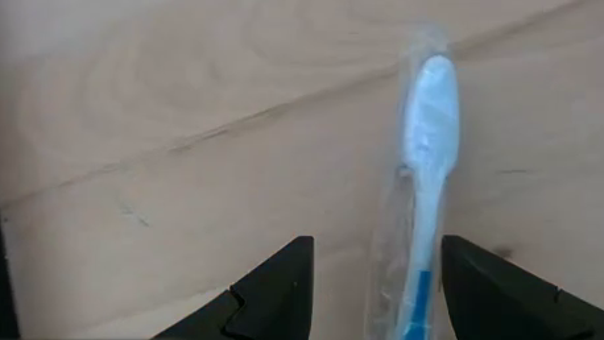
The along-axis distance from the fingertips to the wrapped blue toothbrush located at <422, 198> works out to 0.007 m.
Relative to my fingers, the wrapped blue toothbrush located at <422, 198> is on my right.
